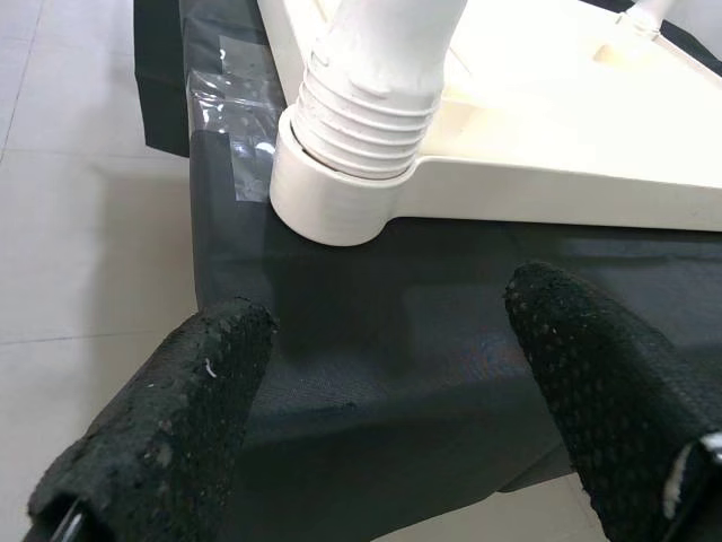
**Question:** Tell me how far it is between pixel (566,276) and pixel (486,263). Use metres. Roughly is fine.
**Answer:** The distance is about 0.14m.

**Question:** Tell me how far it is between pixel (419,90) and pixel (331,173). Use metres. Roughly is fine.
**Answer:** The distance is about 0.04m.

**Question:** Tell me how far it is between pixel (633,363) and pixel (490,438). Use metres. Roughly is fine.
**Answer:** The distance is about 0.15m.

